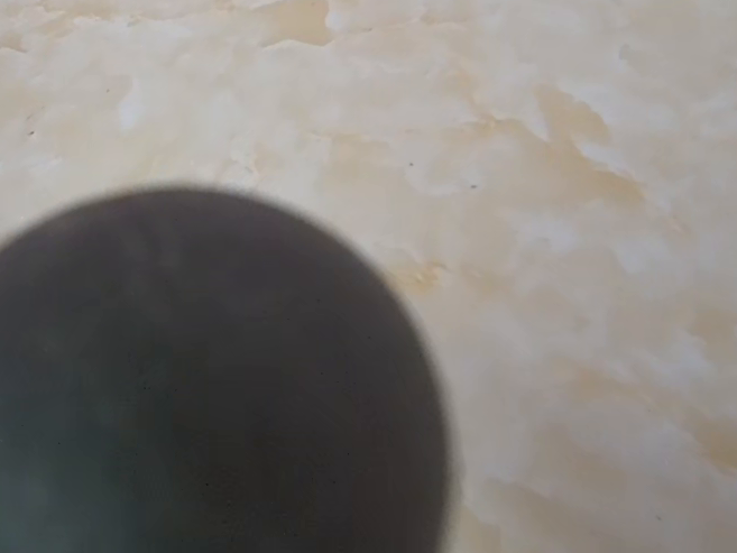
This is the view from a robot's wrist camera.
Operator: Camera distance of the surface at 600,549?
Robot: approximately 8.2 inches
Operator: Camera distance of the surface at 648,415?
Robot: approximately 8.7 inches
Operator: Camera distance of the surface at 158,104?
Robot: approximately 11.8 inches
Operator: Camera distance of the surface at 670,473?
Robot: approximately 8.4 inches
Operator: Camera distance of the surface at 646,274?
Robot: approximately 9.4 inches
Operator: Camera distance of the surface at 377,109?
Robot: approximately 11.1 inches
